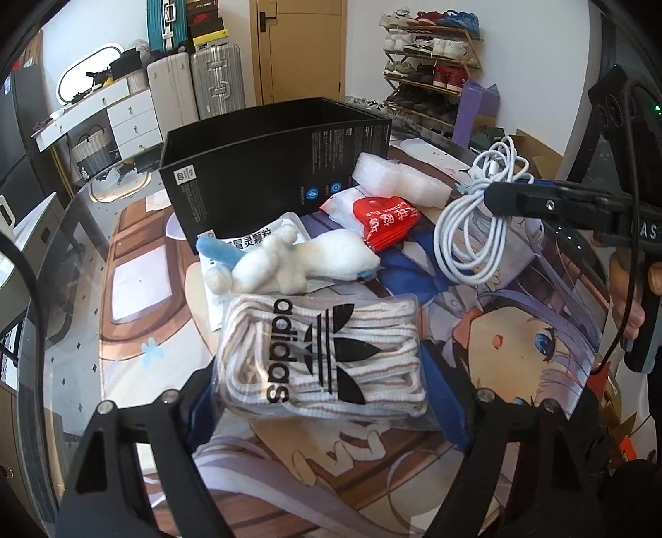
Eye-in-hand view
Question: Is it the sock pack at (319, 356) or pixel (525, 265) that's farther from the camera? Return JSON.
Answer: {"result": "pixel (525, 265)"}

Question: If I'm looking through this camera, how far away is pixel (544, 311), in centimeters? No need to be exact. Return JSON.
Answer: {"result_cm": 14}

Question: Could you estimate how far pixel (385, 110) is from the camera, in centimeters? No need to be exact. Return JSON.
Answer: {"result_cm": 167}

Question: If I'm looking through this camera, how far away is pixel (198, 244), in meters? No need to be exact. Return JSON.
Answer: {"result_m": 0.11}

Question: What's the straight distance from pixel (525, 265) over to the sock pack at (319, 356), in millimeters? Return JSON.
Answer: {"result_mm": 197}

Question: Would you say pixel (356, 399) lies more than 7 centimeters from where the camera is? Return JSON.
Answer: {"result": true}

